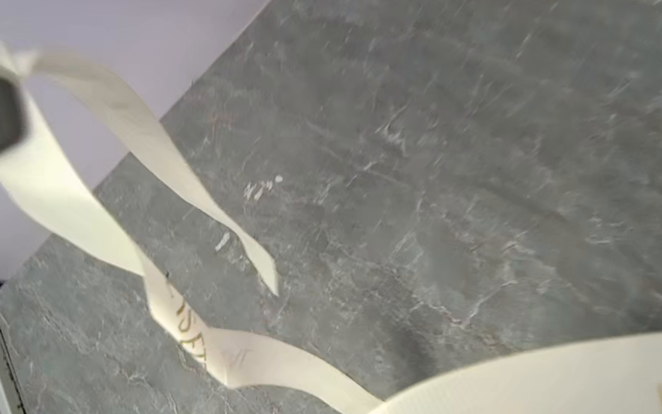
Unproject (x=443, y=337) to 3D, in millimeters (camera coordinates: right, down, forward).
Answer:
(74, 81, 329)

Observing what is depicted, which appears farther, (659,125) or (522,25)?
(522,25)

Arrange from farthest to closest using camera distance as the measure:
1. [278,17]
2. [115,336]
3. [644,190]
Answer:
[278,17] → [115,336] → [644,190]

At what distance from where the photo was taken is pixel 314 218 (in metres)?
0.405

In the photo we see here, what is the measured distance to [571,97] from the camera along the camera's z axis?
0.369m

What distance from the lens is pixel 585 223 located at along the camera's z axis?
1.080 ft

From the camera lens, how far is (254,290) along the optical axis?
0.397 metres

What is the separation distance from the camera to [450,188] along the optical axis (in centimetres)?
37.3

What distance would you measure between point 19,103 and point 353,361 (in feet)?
0.865

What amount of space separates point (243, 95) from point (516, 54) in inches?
9.50

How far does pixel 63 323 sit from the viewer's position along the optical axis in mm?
457

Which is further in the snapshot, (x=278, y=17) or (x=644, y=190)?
(x=278, y=17)

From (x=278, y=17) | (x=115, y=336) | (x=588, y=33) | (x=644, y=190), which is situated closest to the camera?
(x=644, y=190)

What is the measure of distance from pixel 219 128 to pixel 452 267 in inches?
10.12

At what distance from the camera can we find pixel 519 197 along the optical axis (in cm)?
35.2

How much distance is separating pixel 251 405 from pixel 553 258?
0.747 feet

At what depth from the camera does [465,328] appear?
327mm

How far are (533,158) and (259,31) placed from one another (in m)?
0.296

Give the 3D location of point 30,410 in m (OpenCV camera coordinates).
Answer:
(-0.268, 0.170, 0.429)

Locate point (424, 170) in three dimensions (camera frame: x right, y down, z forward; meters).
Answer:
(0.070, -0.024, 0.387)

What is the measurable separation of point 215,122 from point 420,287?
25.6 cm

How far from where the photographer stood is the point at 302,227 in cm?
40.5

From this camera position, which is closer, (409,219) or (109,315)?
(409,219)
